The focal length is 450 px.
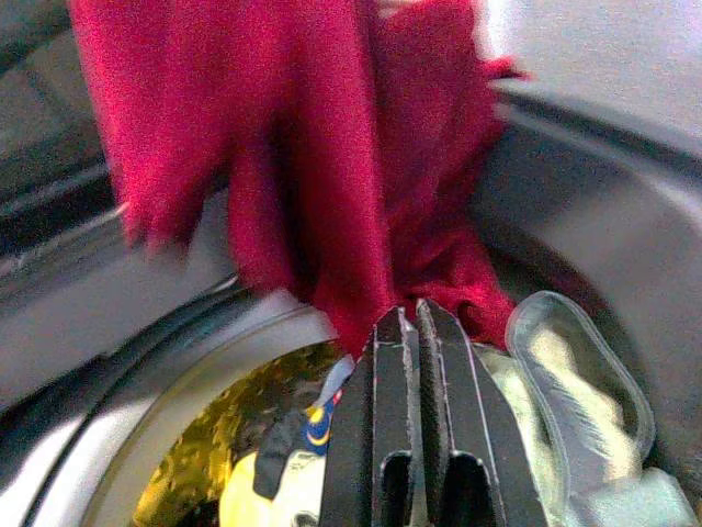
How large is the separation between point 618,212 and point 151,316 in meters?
0.273

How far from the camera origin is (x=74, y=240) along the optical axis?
249mm

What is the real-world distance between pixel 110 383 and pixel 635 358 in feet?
1.101

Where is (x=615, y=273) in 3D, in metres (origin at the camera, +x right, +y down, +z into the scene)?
(0.120, 0.005, 0.205)

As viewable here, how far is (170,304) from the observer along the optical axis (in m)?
0.294

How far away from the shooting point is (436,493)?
6.9 centimetres

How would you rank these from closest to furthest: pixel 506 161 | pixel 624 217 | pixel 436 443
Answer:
1. pixel 436 443
2. pixel 624 217
3. pixel 506 161

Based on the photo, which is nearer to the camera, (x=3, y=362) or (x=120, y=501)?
(x=3, y=362)

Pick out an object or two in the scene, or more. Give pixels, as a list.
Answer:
- red cloth (319, 176)

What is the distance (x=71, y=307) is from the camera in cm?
25.6

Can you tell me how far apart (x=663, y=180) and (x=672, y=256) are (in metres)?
0.035

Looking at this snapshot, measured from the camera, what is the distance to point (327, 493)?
0.066 metres

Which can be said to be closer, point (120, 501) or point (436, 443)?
point (436, 443)

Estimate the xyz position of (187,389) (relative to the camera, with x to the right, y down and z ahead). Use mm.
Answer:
(-140, 106, 373)

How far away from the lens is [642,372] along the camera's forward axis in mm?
180

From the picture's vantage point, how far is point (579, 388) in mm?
181

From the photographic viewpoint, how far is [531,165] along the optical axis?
238 millimetres

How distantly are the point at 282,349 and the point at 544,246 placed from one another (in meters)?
0.239
